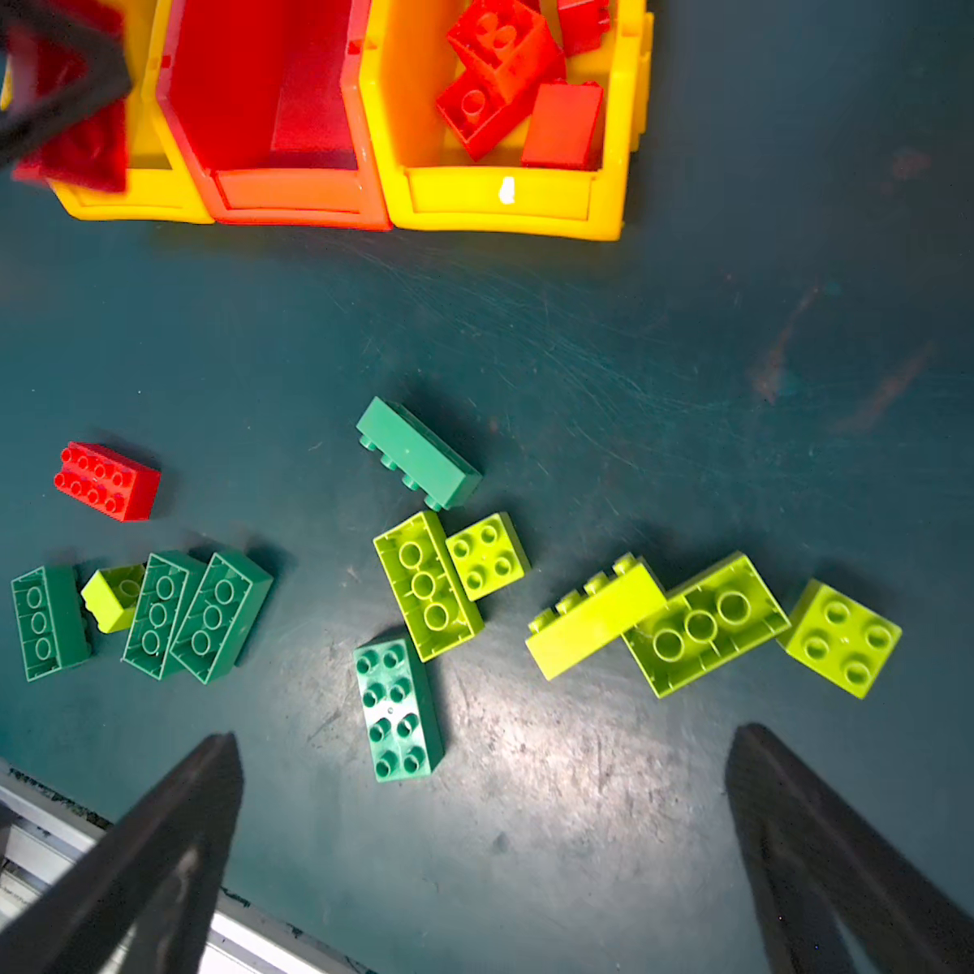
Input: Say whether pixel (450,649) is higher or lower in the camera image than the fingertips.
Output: Higher.
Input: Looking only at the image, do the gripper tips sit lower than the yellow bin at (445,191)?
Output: Yes.
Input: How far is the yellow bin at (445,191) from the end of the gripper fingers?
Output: About 25 centimeters.
